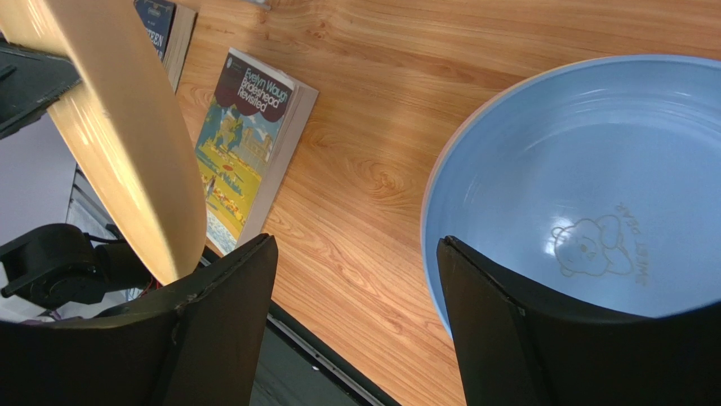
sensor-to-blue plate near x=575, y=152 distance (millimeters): 216
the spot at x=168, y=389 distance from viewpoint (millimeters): 69
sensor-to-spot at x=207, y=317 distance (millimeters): 85
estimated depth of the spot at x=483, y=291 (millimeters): 95
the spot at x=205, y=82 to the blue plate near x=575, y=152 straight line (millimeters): 420
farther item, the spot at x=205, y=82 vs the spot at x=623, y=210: spot at x=205, y=82
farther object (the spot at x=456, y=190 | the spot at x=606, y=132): spot at x=456, y=190
